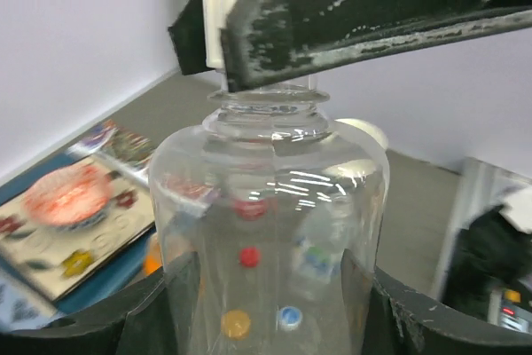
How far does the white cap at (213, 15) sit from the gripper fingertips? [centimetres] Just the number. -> 9.9
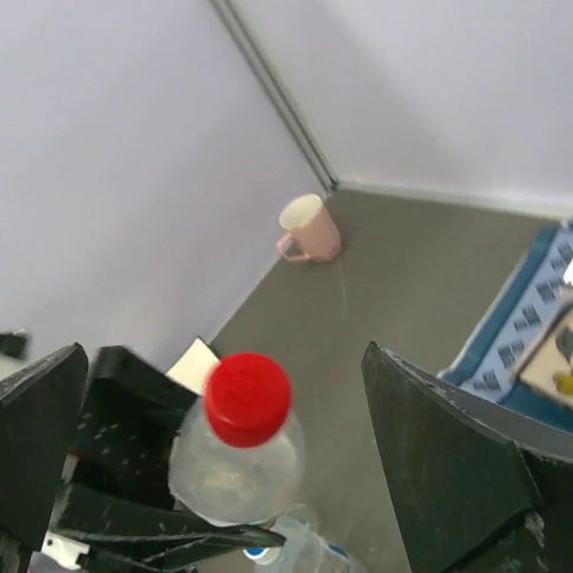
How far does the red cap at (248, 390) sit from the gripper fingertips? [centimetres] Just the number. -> 2.3
